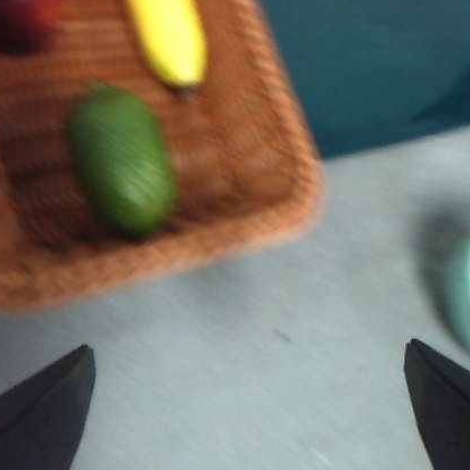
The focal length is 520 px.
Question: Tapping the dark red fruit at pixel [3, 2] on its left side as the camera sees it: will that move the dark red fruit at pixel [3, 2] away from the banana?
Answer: no

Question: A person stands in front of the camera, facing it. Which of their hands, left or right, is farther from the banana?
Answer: left

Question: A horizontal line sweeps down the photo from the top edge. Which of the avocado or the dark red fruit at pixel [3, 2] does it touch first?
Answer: the dark red fruit

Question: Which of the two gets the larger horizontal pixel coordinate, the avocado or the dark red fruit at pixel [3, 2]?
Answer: the avocado

